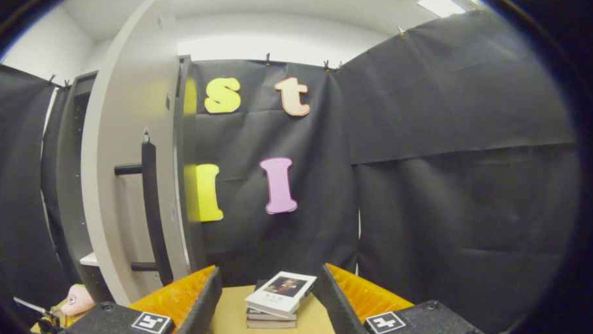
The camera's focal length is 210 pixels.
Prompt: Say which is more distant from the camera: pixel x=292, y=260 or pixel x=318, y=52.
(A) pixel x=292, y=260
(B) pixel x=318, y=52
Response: B

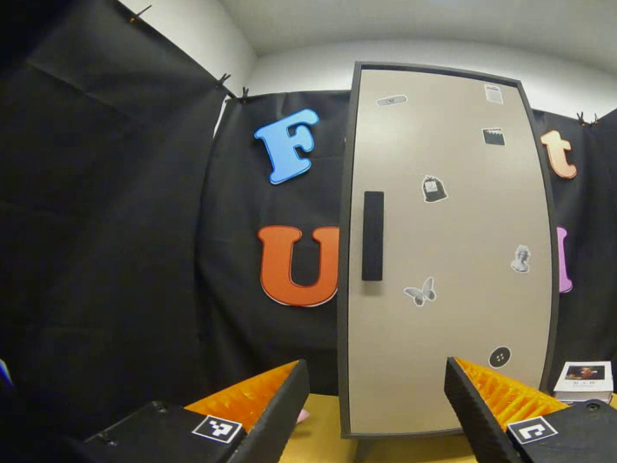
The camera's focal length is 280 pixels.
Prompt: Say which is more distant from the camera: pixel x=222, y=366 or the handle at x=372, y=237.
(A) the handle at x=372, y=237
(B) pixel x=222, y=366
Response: B

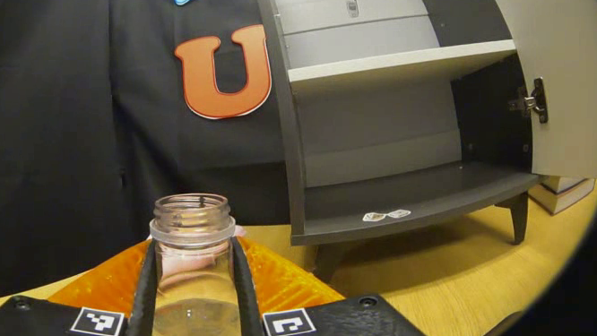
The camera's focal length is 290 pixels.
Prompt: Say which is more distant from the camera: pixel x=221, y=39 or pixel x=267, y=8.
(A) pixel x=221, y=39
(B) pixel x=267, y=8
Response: A

